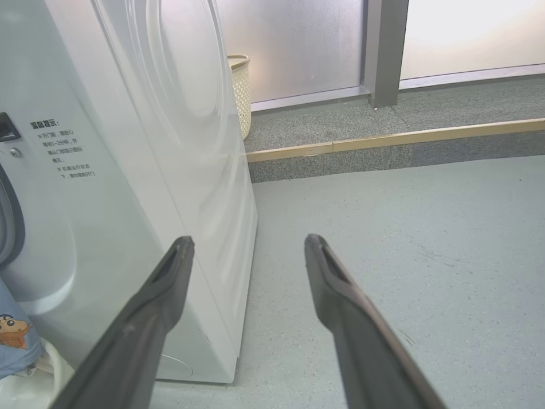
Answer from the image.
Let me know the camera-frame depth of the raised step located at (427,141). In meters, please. 0.928
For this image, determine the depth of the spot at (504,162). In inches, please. 37.2
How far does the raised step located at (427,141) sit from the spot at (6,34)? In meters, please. 1.018
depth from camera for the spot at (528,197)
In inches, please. 31.6
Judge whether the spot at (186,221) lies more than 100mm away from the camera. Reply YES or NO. YES
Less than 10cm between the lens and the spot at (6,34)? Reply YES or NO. NO
